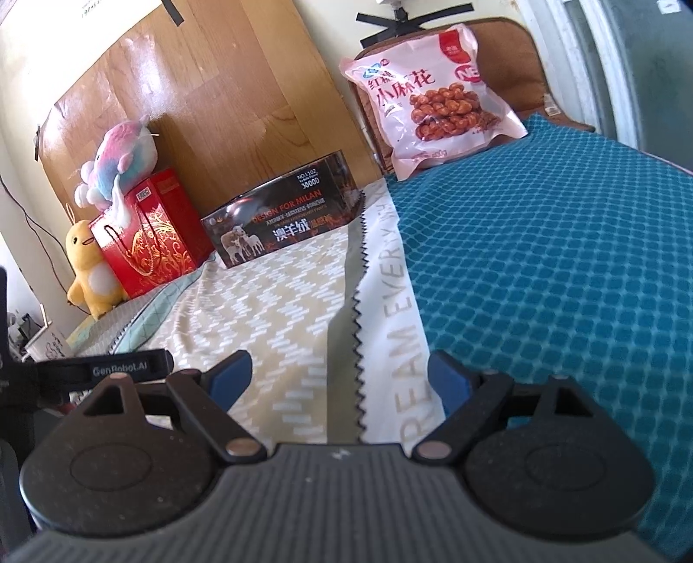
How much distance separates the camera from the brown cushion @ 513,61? I'd estimate 434 mm.
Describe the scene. A bed-like surface is covered with a beige and white patterned cloth and a blue textured cloth. Along the back are plush toys, a red gift bag, a dark printed box and a pink snack bag, with a wooden panel behind some of them. Black gripper parts with blue pads fill the foreground.
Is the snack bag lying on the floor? No, it's on the blue cloth.
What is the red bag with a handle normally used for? Carrying gifts or other items.
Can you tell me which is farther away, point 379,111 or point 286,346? Point 379,111 is further.
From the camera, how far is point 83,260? Depth: 537 mm.
